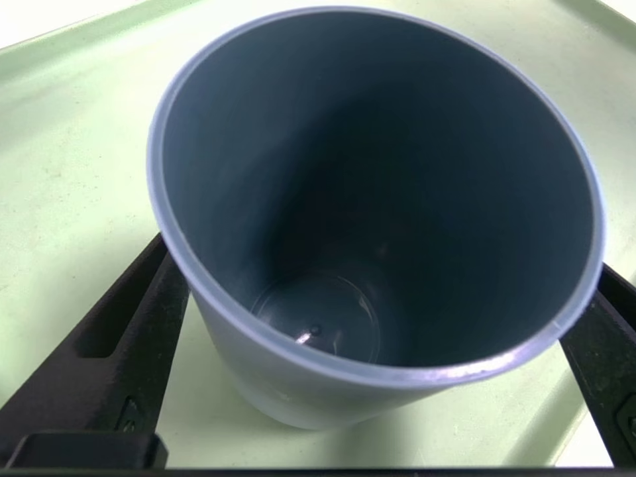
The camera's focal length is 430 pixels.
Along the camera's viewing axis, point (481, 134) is 8.9cm out.
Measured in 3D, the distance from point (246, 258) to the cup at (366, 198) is 3.9cm.
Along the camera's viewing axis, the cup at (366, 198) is 12.4cm out.
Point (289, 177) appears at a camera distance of 11.4cm.
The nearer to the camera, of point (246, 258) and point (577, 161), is point (577, 161).
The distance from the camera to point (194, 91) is 7.1cm.
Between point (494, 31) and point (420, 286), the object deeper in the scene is point (494, 31).
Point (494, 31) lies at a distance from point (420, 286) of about 21.4cm.
